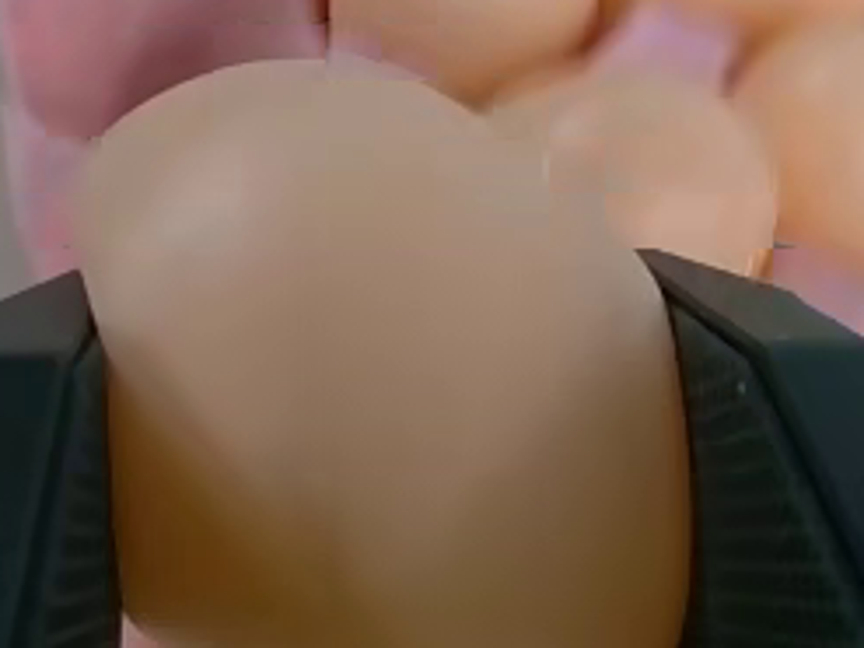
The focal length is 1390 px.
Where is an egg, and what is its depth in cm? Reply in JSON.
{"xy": [400, 404], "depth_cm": 7.8}
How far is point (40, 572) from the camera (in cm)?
6.4
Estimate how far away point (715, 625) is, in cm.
7.8
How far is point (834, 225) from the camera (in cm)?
16.0
